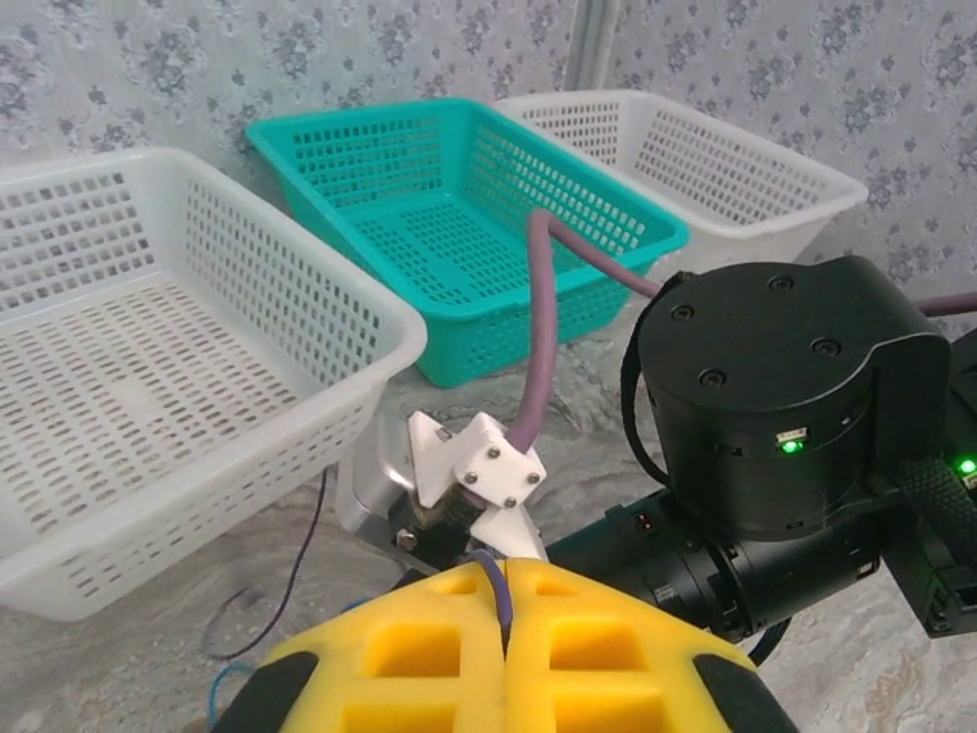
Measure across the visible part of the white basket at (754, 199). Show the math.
Physical size ≈ 37.0 cm
Edge pixels: (496, 108), (809, 242)
Apparent size = √((809 - 496)² + (242 - 108)²) = 340 px
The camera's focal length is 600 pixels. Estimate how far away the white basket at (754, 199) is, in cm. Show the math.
Depth = focal length · physical size / apparent size = 600 · 37.0 / 340 = 65.3 cm
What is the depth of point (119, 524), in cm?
23.8
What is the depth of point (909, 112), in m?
0.60
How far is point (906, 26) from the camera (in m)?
0.58
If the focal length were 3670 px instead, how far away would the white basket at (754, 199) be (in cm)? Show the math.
Depth = focal length · physical size / apparent size = 3670 · 37.0 / 340 = 399.4 cm
